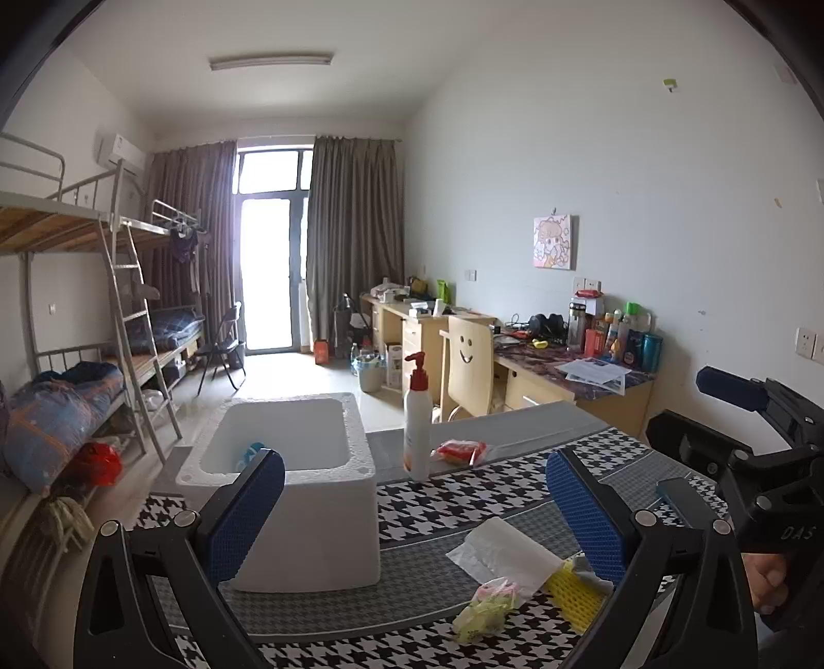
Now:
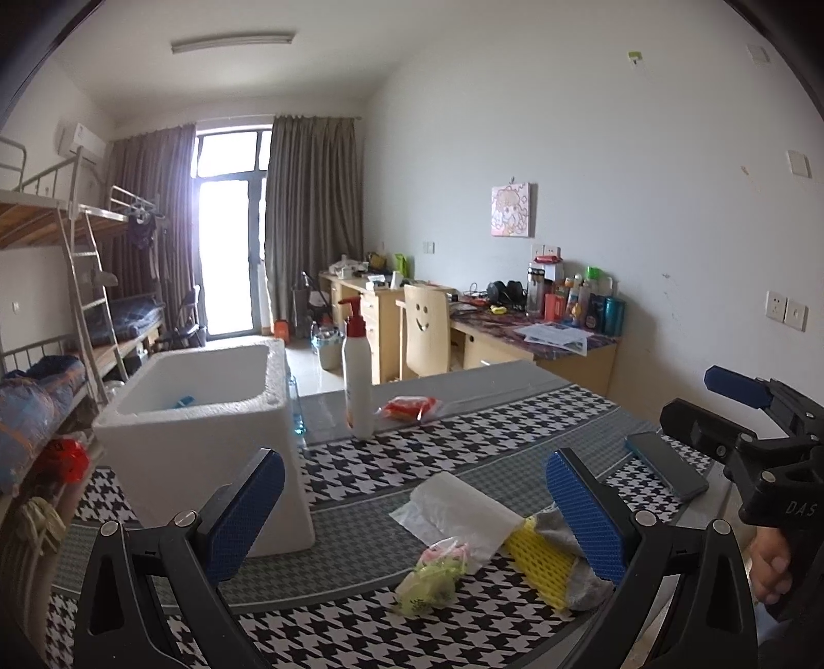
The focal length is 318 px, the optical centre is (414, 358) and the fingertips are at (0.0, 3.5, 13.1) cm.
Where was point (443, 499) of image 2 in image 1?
[495, 542]
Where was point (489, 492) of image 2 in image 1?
[534, 535]
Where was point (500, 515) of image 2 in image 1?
[543, 557]
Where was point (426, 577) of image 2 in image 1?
[482, 612]
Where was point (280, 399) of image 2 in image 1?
[369, 467]
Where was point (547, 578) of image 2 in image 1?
[580, 612]
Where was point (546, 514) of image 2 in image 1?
[583, 557]
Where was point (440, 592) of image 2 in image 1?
[493, 624]
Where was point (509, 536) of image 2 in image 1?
[550, 576]
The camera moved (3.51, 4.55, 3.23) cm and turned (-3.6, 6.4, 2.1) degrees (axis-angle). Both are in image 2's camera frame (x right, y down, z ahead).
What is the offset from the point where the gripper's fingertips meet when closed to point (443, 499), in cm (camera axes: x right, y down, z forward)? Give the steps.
Same point in image 1: (495, 542)
Lens distortion: too large to triangulate
Depth by eye ≈ 30.6 cm
Right of the camera ≈ 3.0 cm
Down from the camera ≈ 14.7 cm
From the fingertips = (right, down, depth) - fingertips = (3.0, 14.7, 30.6) - (0.0, 3.5, 13.1) = (3.0, 11.2, 17.5) cm
If I closed now, would that point be between the fingertips? no
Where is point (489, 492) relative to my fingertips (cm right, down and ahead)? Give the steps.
Same point in image 1: (534, 535)
Lens distortion: too large to triangulate
Depth by eye ≈ 34.2 cm
Right of the camera ≈ 8.8 cm
Down from the camera ≈ 15.7 cm
From the fingertips = (right, down, depth) - fingertips = (8.8, 15.7, 34.2) - (0.0, 3.5, 13.1) = (8.8, 12.2, 21.1) cm
If I closed now, would that point be between the fingertips? no
